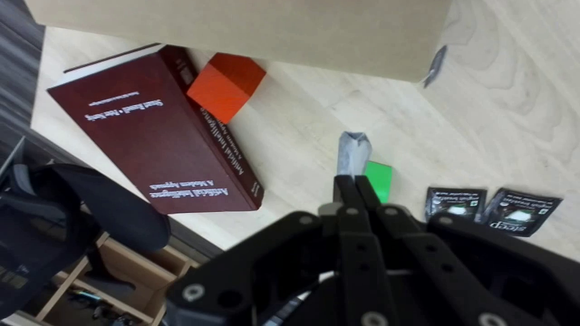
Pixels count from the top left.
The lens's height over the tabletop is 0.30 m.
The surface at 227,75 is 0.04 m above the tabletop.
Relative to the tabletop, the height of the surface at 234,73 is 0.04 m.
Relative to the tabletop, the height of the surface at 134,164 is 0.04 m.
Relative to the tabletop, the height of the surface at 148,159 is 0.04 m.
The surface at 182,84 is 0.03 m above the tabletop.
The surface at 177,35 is 0.08 m above the tabletop.
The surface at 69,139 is 0.00 m above the tabletop.
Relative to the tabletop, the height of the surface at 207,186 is 0.04 m.
